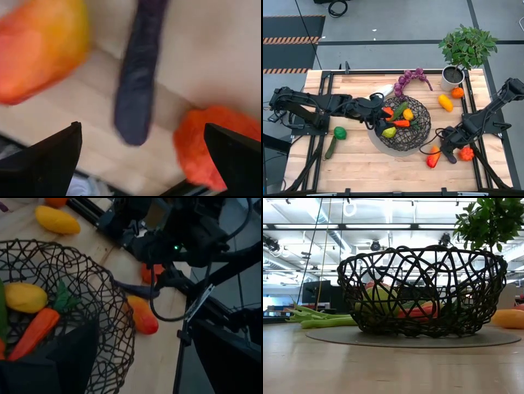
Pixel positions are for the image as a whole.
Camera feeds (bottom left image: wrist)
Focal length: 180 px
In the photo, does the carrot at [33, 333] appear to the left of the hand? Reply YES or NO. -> YES
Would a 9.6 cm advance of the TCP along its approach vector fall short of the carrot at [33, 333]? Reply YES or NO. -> YES
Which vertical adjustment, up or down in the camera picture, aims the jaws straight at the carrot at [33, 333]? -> down
